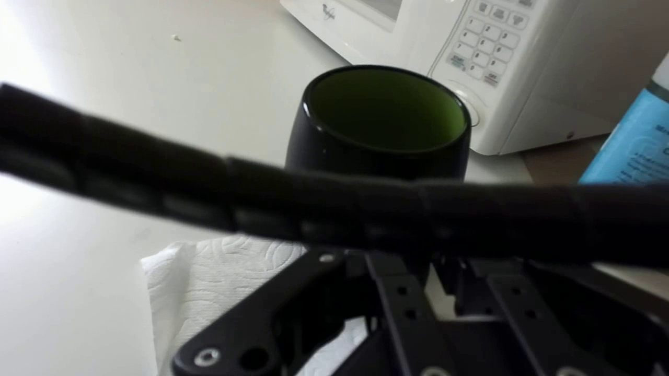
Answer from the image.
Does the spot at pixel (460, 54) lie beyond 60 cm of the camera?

nope

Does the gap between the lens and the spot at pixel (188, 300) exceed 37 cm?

nope

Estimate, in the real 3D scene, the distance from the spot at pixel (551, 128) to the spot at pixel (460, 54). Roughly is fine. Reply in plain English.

A straight line from the spot at pixel (551, 128) to the spot at pixel (460, 54) would be 13 cm long.

